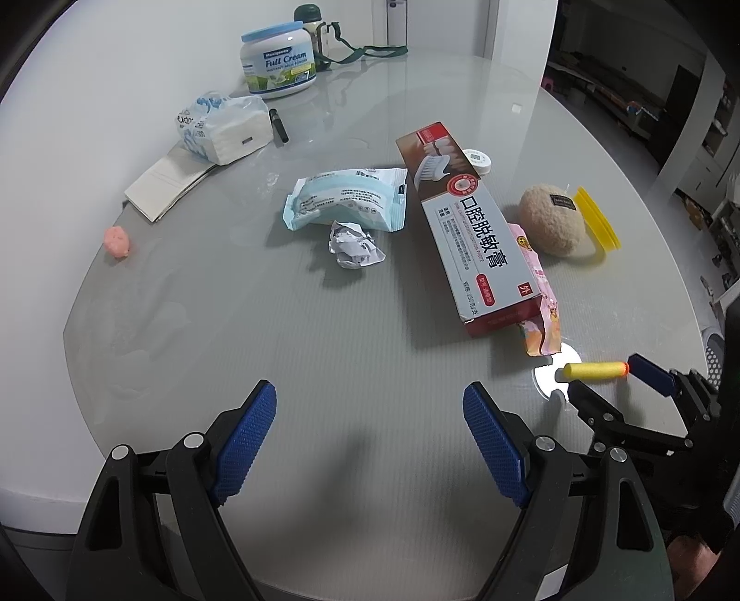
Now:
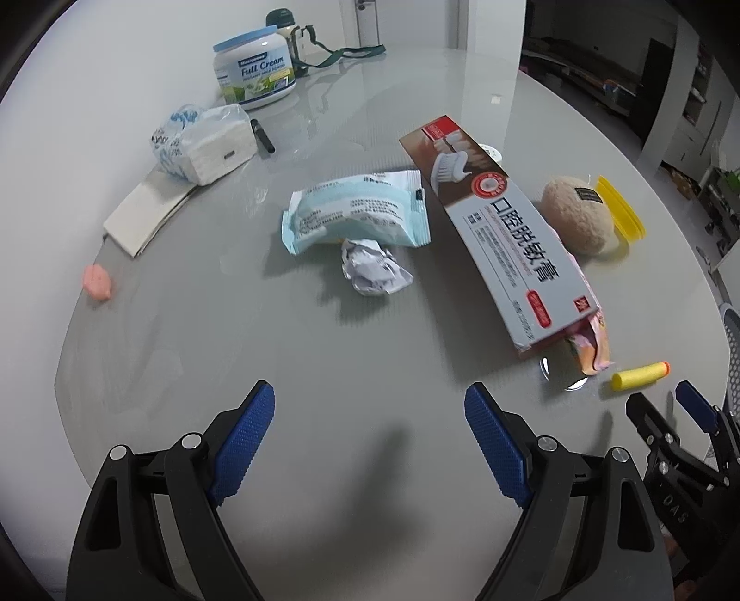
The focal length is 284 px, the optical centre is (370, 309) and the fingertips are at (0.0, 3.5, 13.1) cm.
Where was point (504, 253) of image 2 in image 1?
[463, 242]
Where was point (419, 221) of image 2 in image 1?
[398, 211]
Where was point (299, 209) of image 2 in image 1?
[301, 193]
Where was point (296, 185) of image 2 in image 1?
[302, 173]
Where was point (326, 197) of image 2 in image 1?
[323, 185]
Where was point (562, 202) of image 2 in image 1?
[535, 206]
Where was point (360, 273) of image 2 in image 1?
[342, 249]
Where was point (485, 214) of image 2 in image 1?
[454, 209]
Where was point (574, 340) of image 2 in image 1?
[523, 325]
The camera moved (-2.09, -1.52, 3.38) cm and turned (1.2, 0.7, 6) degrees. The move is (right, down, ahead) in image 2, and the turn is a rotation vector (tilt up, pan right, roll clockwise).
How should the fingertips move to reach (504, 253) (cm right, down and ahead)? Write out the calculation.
In image 1: (463, 242)
Lens distortion: too large to triangulate
Depth by eye ≈ 14.6 cm
Right of the camera ≈ 7.6 cm
Down from the camera ≈ -3.2 cm
From the fingertips = (right, down, depth) - fingertips = (7.6, -3.2, 14.6) - (0.0, 3.5, 13.1) = (7.6, -6.7, 1.5) cm
Between the fingers? no
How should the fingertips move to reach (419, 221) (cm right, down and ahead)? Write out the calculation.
In image 1: (398, 211)
Lens distortion: small
With the camera's turn undone = (398, 211) rotated by (-1.2, -0.7, -6) degrees = (384, 216)
Parallax in x = 384 - 419 = -35 px
Pixels from centre = 384 - 370 = 14 px
Depth = (focal length × move right - pixels from centre × move ahead) / parallax = (284 × (-2.09) - 14 × 3.38) / (-35) = (-593.56 - 47.32) / (-35) = -640.88 / (-35) = 18.3 cm
Right of the camera ≈ 3.3 cm
Down from the camera ≈ -6.0 cm
From the fingertips = (right, down, depth) - fingertips = (3.3, -6.0, 18.3) - (0.0, 3.5, 13.1) = (3.3, -9.5, 5.2) cm
Between the fingers? no
